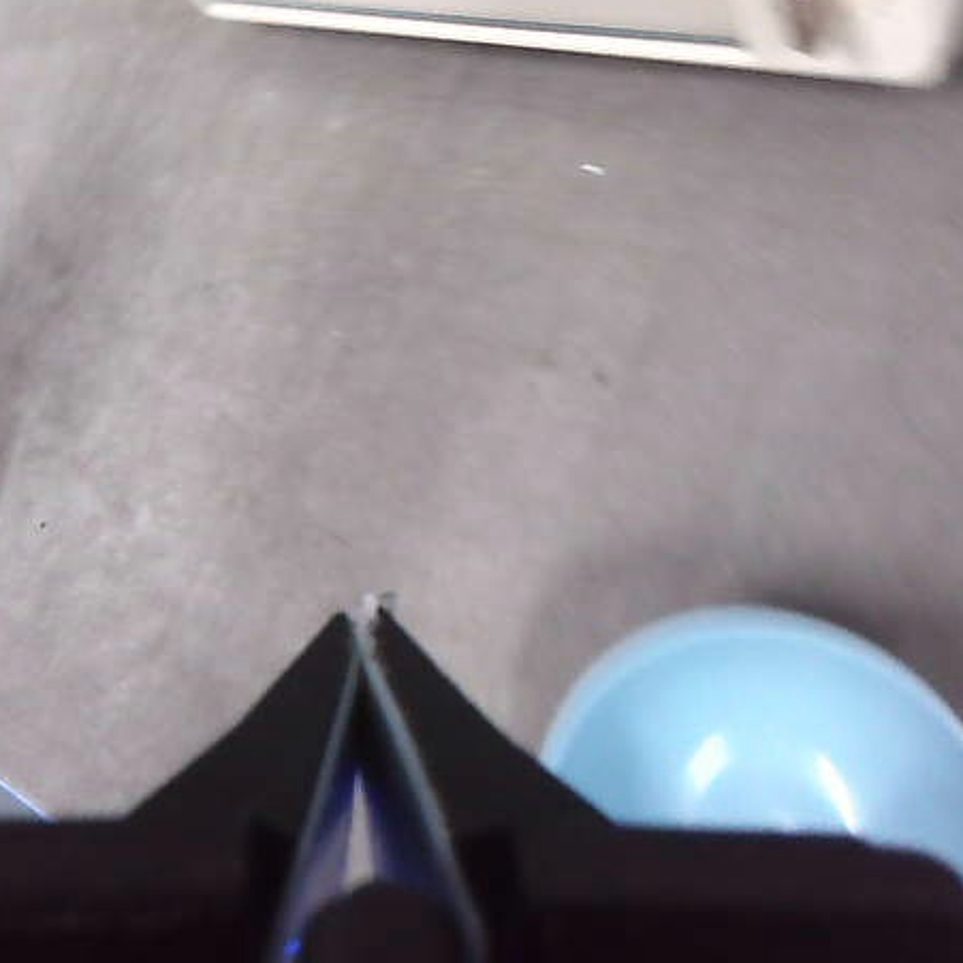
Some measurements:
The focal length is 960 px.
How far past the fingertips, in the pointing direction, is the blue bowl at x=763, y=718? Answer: 13.1 centimetres forward.
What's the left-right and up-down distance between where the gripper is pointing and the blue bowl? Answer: 12.1 centimetres right and 11.2 centimetres down should do it.
